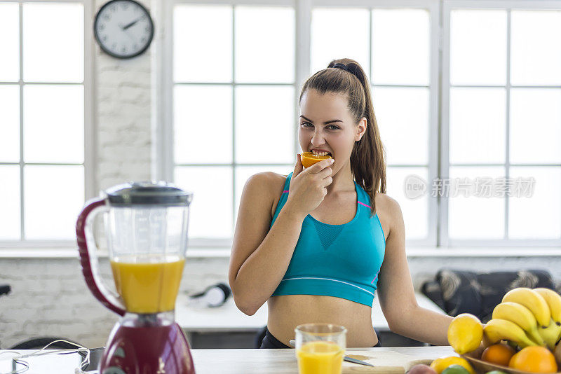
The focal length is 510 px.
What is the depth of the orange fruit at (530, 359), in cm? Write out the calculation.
Endpoints: (510, 360), (557, 367)
Real size ≈ 7.8 cm
Size in pixels = sqrt((557 - 510)^2 + (367 - 360)^2) = 48 px
Depth = focal length * real size / size in pixels = 510 * 7.8 / 48 = 82.9 cm
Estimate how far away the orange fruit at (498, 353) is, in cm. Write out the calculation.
Endpoints: (483, 350), (511, 358)
Real size ≈ 5.1 cm
Size in pixels = sqrt((511 - 483)^2 + (358 - 350)^2) = 29 px
Depth = focal length * real size / size in pixels = 510 * 5.1 / 29 = 89.7 cm
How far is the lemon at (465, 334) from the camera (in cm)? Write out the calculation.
Endpoints: (464, 313), (464, 354)
Real size ≈ 7.3 cm
Size in pixels = 354 - 313 = 41 px
Depth = focal length * real size / size in pixels = 510 * 7.3 / 41 = 90.8 cm
